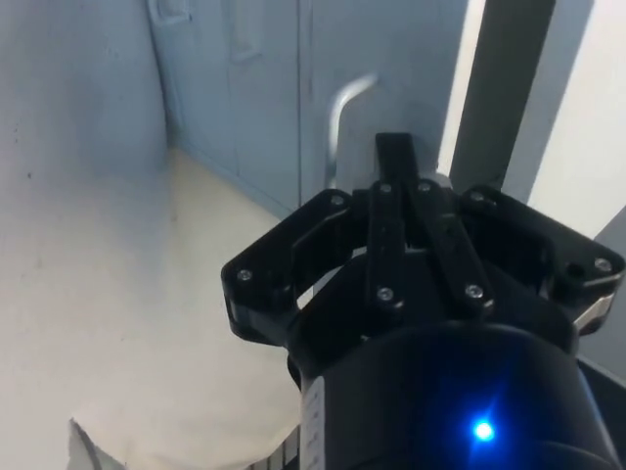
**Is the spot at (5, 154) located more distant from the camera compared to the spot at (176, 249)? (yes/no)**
No

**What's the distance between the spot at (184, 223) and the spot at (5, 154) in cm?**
20.4 cm

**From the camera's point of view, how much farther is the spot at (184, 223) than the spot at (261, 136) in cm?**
17.3 cm

